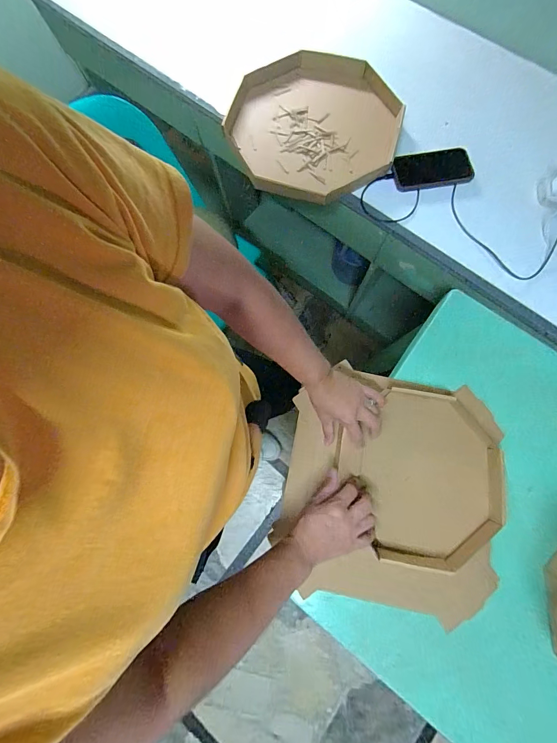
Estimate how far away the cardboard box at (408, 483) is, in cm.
54.4
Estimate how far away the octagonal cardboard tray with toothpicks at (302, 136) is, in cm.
73.3
